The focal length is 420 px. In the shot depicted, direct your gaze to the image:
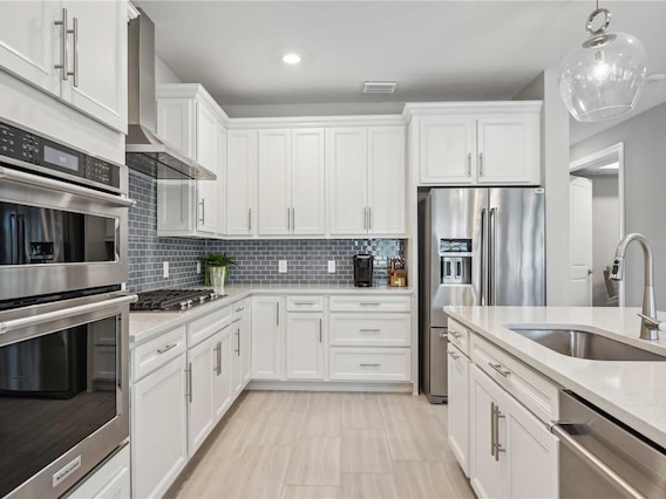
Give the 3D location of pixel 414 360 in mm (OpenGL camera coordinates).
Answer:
(701, -956, -3613)

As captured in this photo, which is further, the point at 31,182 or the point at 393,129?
the point at 393,129

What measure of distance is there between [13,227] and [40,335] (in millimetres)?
286

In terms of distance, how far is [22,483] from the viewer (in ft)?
3.28

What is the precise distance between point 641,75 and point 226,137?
10.3 ft

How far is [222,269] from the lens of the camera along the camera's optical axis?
3.46 metres

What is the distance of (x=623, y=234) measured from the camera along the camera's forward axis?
5028mm

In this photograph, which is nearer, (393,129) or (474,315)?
(474,315)

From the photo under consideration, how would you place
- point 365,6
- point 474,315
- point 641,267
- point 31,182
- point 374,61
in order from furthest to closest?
point 641,267 > point 374,61 > point 365,6 > point 474,315 > point 31,182

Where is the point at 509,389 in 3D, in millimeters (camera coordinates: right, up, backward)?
(648, -516, -1550)

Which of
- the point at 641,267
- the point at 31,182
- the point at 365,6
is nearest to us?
the point at 31,182

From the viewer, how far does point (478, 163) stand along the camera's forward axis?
12.0 feet

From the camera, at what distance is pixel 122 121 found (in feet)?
4.78

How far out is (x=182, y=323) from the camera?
6.95 ft

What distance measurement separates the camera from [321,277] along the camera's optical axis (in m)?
4.23

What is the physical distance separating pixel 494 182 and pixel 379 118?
117 cm

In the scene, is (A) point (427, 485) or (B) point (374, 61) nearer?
(A) point (427, 485)

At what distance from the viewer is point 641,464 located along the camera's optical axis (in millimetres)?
865

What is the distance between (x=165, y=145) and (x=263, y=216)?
5.66ft

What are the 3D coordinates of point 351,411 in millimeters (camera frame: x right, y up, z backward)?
(140, -1264, -3247)

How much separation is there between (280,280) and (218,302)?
5.05 feet

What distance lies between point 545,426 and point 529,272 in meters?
2.40

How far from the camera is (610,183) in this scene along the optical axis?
7.04m
